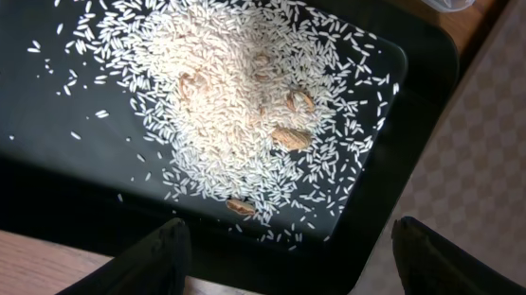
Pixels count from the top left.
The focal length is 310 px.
Relative to the end effector, the black tray at (54,208) falls on the left.
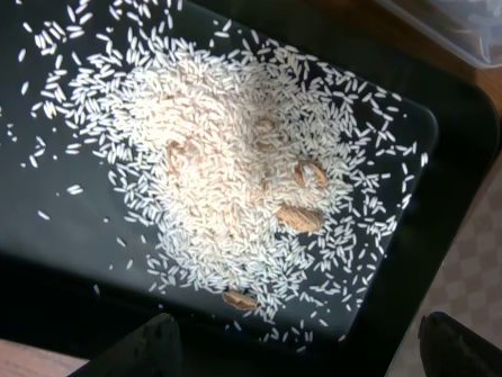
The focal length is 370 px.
Relative to the end effector, the black tray at (26,303) falls on the left.
